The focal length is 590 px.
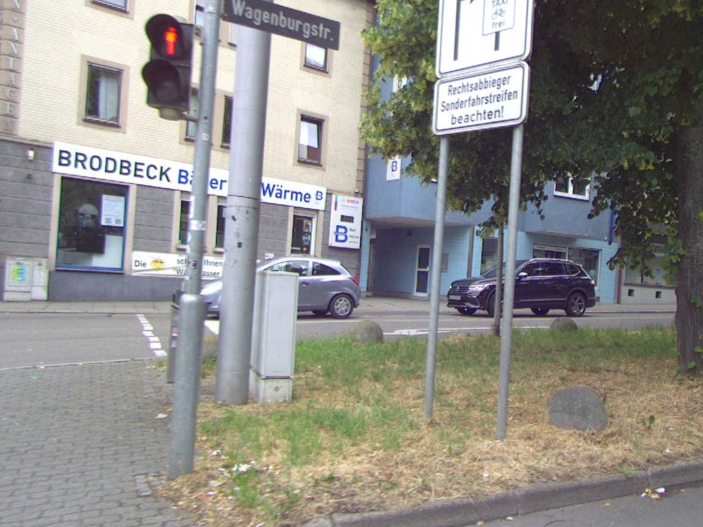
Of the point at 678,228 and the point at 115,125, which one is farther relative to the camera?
the point at 115,125

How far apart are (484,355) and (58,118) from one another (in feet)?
48.0

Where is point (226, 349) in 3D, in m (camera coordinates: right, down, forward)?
(-1.21, 0.80, 5.83)

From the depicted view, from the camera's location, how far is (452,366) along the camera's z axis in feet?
22.2

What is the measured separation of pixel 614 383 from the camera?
20.4 ft

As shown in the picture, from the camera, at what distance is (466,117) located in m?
4.70

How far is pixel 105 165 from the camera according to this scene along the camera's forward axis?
57.3 ft

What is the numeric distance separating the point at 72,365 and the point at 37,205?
1102 cm

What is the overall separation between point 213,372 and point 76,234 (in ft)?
40.4

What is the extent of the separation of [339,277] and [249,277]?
817 cm

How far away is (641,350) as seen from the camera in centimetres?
779

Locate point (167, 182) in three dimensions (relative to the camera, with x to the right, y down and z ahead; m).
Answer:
(-5.55, -2.38, 18.43)

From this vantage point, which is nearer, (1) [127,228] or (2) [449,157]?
(2) [449,157]

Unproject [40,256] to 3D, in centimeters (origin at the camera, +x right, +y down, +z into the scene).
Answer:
(-831, -17, 1650)

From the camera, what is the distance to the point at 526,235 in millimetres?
22245

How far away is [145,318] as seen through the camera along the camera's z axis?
12524 mm

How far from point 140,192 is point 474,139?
13.8 meters

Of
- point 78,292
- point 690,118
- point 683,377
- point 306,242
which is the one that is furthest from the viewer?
point 306,242

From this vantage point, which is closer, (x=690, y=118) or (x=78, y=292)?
(x=690, y=118)

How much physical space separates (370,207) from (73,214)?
1044 centimetres

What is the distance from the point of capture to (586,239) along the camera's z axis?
23.3 metres

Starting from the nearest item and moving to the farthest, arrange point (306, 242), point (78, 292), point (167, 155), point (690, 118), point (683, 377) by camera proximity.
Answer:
1. point (690, 118)
2. point (683, 377)
3. point (78, 292)
4. point (167, 155)
5. point (306, 242)

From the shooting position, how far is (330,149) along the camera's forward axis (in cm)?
2145
